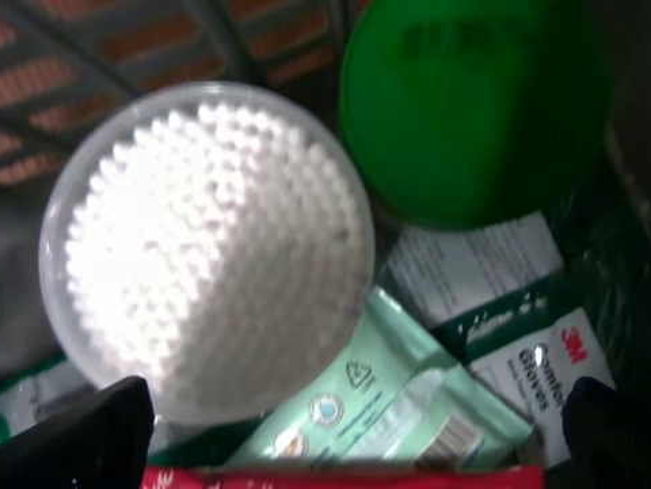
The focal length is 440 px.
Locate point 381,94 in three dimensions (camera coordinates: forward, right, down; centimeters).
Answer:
(10.8, 1.4, -3.7)

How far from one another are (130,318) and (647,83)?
0.714ft

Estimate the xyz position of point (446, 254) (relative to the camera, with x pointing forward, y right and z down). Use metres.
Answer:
(0.182, 0.051, 0.004)

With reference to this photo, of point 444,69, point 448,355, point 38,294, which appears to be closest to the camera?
point 444,69

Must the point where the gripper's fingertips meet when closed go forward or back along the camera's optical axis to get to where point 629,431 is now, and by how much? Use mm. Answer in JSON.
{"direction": "back", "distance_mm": 25}

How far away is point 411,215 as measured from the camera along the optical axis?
0.366 ft

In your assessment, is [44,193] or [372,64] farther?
[44,193]

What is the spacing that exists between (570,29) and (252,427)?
0.172 meters

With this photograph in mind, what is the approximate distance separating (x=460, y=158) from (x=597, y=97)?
0.036 m

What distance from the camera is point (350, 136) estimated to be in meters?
0.109

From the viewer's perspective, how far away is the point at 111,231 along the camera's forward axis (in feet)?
0.372

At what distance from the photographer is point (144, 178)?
113 millimetres

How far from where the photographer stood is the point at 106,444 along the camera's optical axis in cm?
8.2

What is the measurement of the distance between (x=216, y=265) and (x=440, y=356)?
0.340 ft

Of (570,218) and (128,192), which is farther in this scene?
(570,218)

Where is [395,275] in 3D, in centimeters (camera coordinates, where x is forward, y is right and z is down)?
(18.2, 2.9, 1.3)

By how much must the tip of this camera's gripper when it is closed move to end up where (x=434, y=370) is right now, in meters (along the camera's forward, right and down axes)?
(0.077, 0.038, 0.016)

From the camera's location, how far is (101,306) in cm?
11.5

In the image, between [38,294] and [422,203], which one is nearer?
[422,203]

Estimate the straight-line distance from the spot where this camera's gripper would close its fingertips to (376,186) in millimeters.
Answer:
51

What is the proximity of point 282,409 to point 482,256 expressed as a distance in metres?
0.102

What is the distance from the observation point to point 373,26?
0.107 metres

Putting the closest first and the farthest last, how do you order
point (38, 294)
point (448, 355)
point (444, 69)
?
point (444, 69), point (448, 355), point (38, 294)

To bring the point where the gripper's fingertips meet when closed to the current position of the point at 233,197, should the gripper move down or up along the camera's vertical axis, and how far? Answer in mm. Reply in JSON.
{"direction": "up", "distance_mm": 46}

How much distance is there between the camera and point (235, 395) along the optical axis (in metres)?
0.116

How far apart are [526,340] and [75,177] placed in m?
0.171

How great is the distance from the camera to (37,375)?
0.190m
